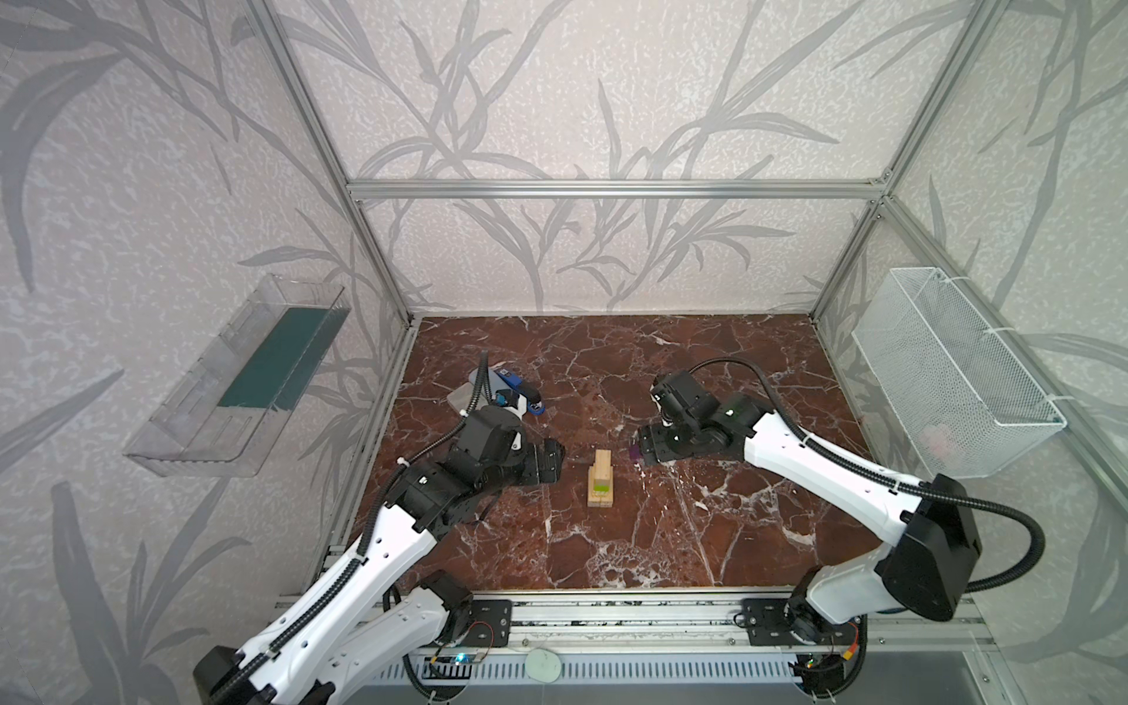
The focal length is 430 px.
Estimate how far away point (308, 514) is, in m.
0.86
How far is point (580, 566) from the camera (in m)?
0.82
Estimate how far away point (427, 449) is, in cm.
55.0
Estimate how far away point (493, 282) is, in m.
1.20
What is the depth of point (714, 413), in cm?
57.9
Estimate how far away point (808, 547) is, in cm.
84.2
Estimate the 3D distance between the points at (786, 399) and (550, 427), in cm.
58.2
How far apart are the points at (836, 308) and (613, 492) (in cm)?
81.5
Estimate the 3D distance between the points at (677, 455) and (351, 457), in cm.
76.7
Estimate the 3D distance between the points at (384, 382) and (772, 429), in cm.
99.2
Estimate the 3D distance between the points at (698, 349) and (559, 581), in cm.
66.4
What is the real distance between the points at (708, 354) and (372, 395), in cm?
88.5
